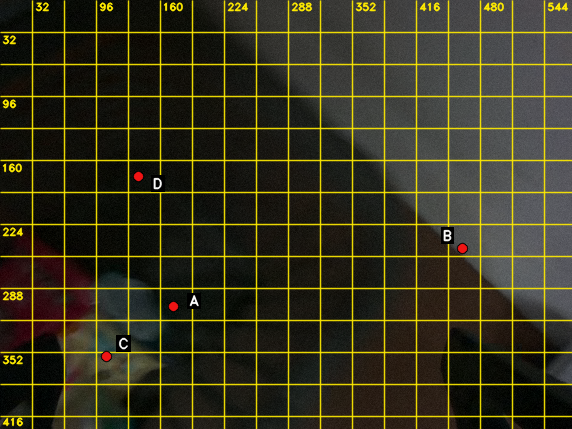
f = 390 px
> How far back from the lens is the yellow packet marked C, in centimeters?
36.3 centimeters.
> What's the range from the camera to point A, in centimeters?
44.2 centimeters.
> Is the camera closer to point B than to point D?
No.
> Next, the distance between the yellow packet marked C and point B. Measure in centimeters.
53.1 centimeters.
